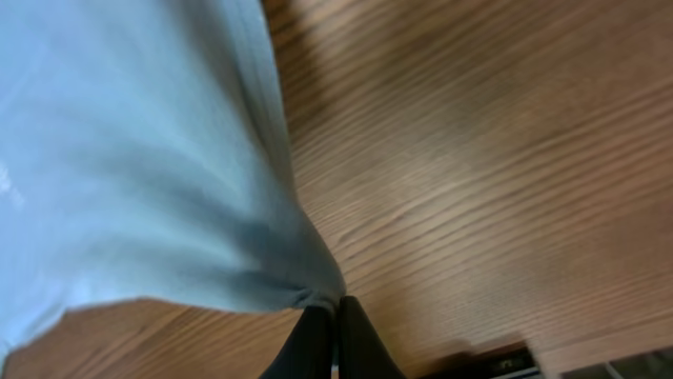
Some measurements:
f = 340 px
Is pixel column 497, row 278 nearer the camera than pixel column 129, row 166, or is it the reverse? Pixel column 129, row 166
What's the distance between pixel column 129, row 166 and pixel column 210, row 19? 11.0 centimeters
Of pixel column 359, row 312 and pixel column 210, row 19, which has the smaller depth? Pixel column 359, row 312
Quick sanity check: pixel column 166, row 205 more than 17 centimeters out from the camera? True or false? True
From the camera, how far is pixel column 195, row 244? 24.1 centimeters
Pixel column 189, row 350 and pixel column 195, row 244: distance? 17.5 centimeters
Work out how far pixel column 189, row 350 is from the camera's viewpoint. 35.0 centimeters
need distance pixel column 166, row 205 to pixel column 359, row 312 19.3 centimeters
